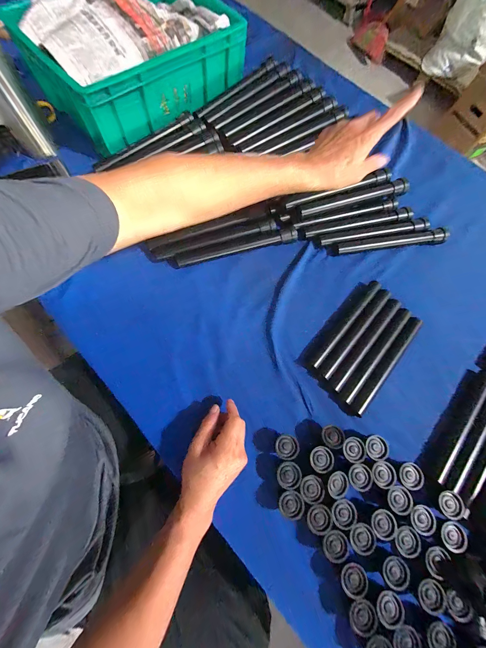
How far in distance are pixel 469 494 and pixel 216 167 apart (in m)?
0.569

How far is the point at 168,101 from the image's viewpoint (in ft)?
1.722

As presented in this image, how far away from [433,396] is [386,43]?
8.126 ft

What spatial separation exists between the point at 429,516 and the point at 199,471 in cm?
32.6

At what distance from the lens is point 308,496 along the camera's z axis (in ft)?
1.130

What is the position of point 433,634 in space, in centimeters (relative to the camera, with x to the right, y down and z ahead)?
(23.0, 37.4, 29.8)

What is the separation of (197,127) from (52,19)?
0.998ft

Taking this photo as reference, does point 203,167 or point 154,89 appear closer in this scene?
point 203,167

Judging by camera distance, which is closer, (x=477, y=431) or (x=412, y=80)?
(x=477, y=431)

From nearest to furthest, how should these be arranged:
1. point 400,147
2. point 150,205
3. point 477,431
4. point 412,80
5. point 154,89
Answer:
point 150,205 < point 477,431 < point 154,89 < point 400,147 < point 412,80

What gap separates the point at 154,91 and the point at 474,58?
222.3 centimetres

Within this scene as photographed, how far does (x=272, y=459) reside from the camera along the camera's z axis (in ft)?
1.220

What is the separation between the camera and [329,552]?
0.320 metres

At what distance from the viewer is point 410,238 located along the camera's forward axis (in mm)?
518

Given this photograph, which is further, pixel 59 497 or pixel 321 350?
pixel 321 350

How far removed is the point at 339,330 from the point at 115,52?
0.651m

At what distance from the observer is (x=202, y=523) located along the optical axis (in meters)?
0.318

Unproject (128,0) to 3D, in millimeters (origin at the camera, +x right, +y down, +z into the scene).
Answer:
(-220, -621, 474)

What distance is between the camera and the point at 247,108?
1.791 feet

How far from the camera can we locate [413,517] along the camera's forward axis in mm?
343

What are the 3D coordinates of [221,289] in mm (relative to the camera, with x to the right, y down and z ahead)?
(-42, -67, 480)

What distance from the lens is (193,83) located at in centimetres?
53.4

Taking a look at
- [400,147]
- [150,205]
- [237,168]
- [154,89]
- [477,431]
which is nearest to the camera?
[150,205]
